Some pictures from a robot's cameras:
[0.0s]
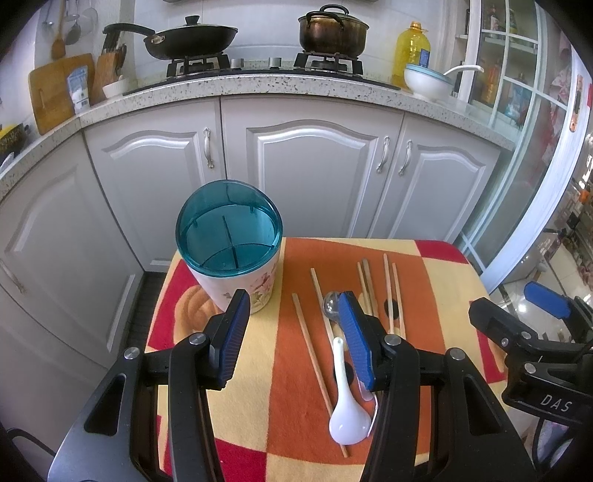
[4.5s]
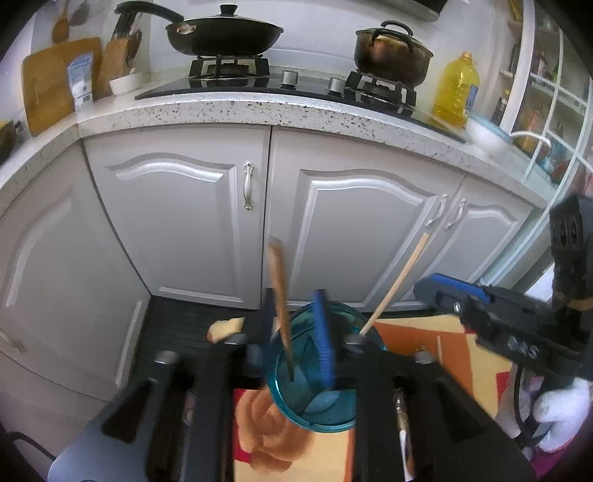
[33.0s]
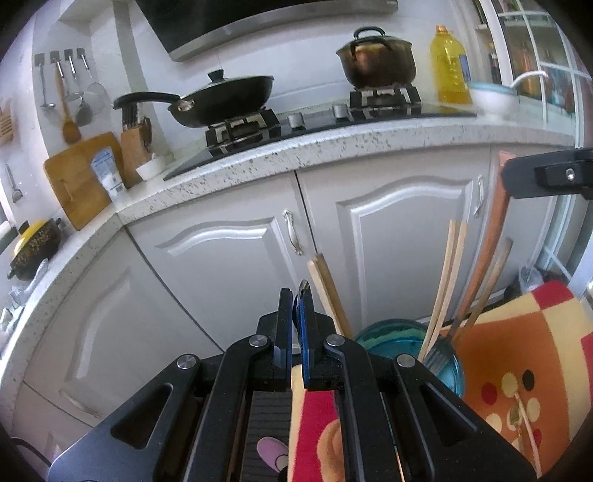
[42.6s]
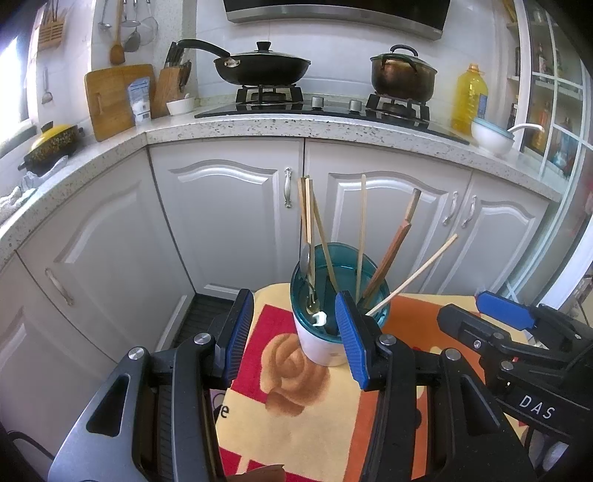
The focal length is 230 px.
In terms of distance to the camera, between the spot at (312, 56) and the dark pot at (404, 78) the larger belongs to the spot at (312, 56).
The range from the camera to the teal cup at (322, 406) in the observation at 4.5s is 175 mm.
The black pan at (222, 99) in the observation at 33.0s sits 458 mm from the camera.
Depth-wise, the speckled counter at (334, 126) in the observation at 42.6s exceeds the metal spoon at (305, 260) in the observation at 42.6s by 152 mm.
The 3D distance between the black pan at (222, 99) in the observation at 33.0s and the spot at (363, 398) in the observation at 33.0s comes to 595 mm.
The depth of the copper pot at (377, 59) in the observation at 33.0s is 408 mm.
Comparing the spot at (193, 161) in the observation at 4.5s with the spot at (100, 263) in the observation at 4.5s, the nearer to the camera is the spot at (193, 161) in the observation at 4.5s.
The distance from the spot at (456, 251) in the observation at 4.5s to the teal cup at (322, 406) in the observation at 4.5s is 663 mm.
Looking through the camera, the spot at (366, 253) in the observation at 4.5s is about 590 mm away.
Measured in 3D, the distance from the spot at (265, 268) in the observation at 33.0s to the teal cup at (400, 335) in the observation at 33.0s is 384 mm.
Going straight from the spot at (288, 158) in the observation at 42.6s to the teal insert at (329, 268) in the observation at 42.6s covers 317 mm.
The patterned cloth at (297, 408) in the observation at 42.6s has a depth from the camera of 247 mm.
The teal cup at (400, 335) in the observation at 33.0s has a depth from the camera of 181 mm.
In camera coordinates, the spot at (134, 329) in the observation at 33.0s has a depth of 430 mm.
